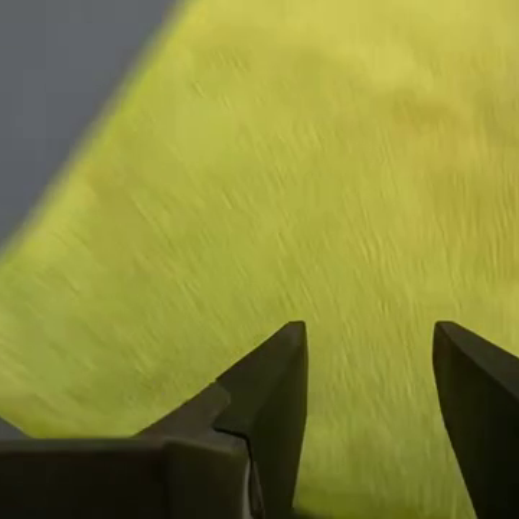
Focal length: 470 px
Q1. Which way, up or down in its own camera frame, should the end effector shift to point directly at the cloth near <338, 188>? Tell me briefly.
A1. That's a move up.

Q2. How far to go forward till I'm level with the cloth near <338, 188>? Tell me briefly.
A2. Roughly 56 millimetres.

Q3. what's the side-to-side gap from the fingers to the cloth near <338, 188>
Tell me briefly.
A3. Around 7 millimetres left.

